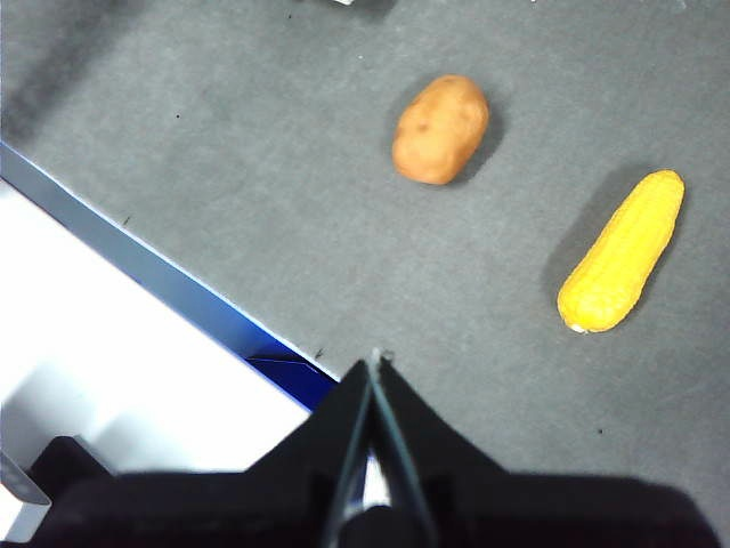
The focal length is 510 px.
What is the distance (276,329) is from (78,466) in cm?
17.2

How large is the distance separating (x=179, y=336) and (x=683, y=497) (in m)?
0.413

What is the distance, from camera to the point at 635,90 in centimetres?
42.0

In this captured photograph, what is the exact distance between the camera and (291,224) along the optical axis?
43.7 centimetres

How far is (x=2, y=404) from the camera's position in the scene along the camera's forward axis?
42.7 cm

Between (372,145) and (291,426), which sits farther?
(372,145)

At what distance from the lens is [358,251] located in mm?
420

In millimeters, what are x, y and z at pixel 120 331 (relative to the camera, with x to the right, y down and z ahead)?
(-211, 50, 430)

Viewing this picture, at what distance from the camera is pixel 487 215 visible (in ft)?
1.348

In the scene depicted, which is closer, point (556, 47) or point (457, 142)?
point (457, 142)

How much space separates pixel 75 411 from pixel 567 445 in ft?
1.232

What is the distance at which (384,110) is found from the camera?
17.89 inches

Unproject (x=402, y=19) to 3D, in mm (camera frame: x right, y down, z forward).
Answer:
(26, -234, 479)

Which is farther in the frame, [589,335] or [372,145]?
[372,145]

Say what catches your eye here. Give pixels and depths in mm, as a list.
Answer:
- yellow corn cob (624,252): 343 mm
- table (286,171): 452 mm
- round brown potato (441,128): 378 mm

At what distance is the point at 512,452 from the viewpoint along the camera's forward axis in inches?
14.14

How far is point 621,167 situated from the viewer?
40.4cm
